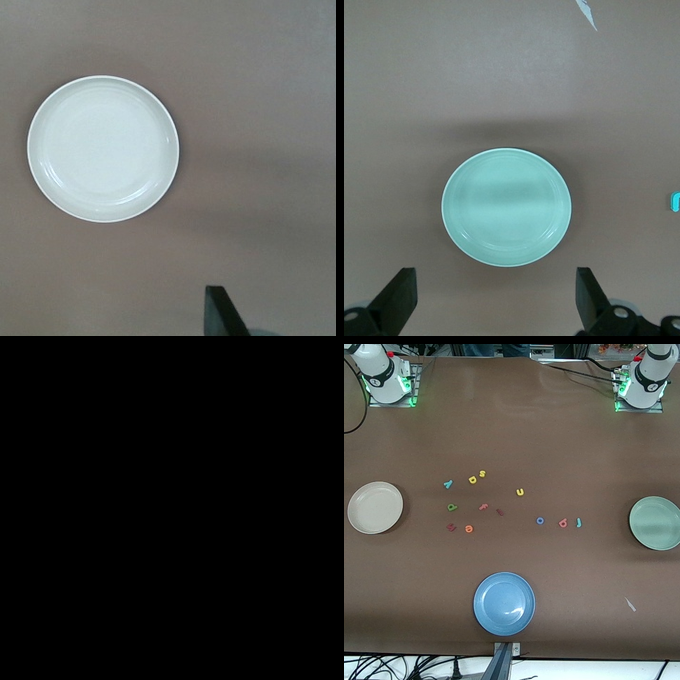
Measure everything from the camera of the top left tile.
Query: Is 14 centimetres more than the distance from the fingertips to the beige plate located at (104,147)?
Result: no
